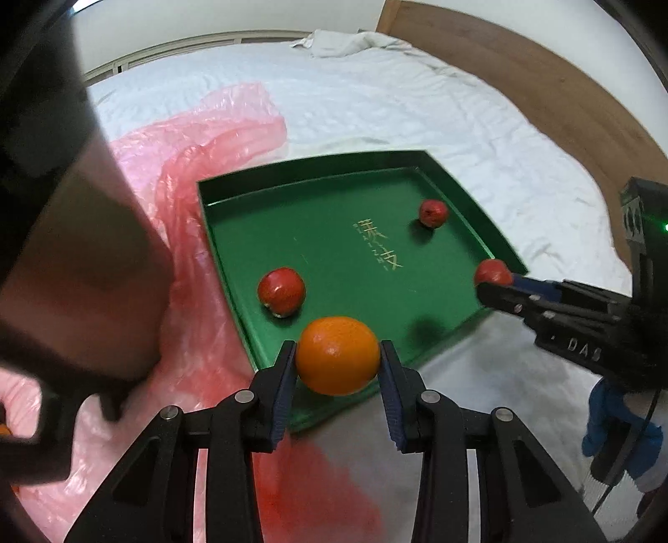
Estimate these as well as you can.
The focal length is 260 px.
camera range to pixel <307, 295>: 0.199 m
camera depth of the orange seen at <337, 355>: 0.094 m
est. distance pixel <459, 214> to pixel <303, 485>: 0.333 m
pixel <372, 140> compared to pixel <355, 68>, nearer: pixel <372, 140>
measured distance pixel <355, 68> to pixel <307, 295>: 0.818 m
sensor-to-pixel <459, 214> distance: 0.302 m
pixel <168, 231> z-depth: 0.178 m
